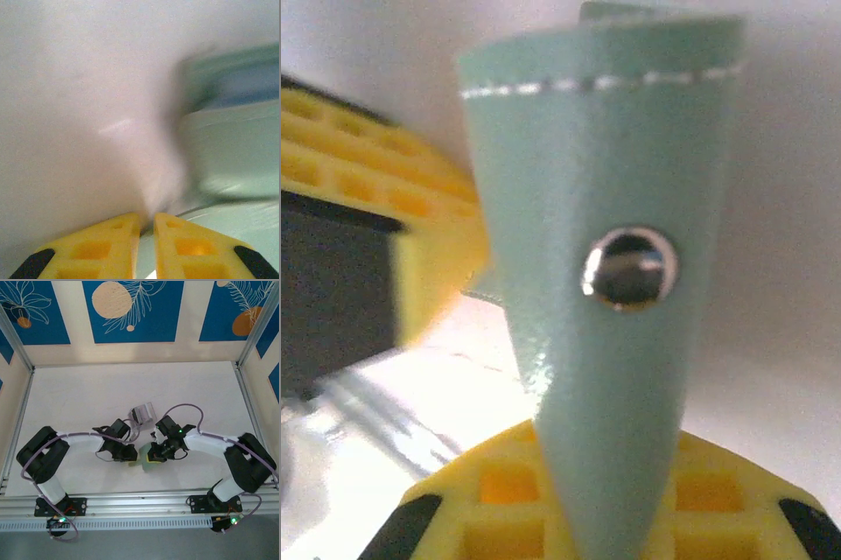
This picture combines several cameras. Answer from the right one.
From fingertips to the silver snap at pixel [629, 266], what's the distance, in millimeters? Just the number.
58
